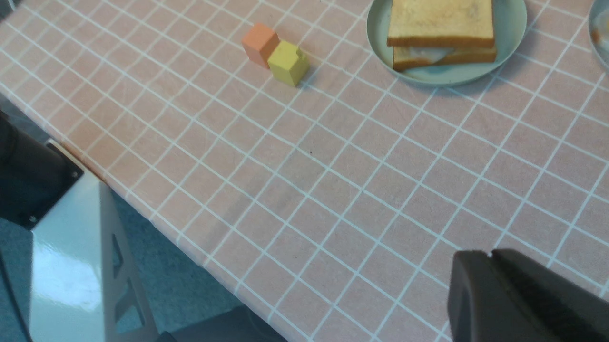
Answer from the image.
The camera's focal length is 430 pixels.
Report the point-to-point distance between the yellow cube at x=288, y=61 and the toast slice at x=430, y=23.
A) 4 in
B) 7 in
B) 7 in
Check whether the width of the yellow cube at x=288, y=61 is under 0.9 in.
A) Yes
B) No
B) No
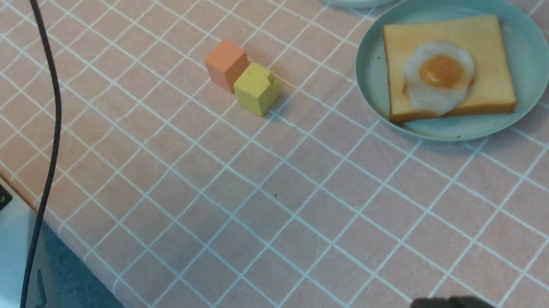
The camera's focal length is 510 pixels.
Report the point-to-point distance between the orange cube at x=226, y=61 and the toast slice at x=472, y=33.
A) 6 in
B) 10 in
B) 10 in
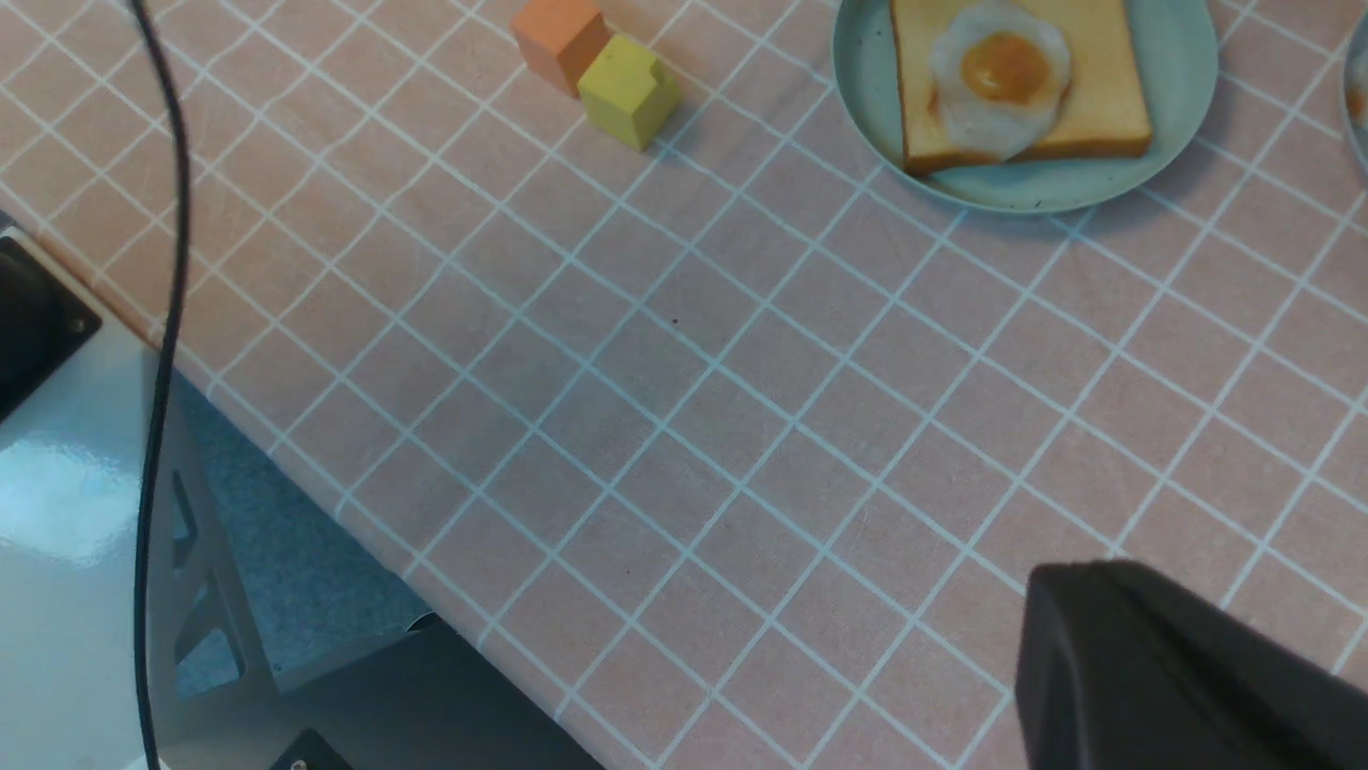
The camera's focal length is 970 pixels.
Report the point-to-point distance between the toast slice at x=1104, y=129 and the orange cube at x=562, y=35.
A) 11 in
B) 6 in
A) 11 in
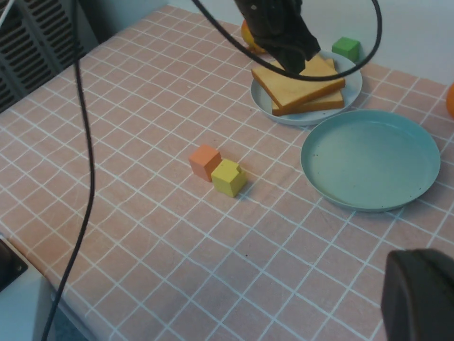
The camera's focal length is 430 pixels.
Report the point-to-point distance between the yellow cube at x=229, y=180 and the toast slice at x=290, y=91.
A) 5 in
B) 8 in
B) 8 in
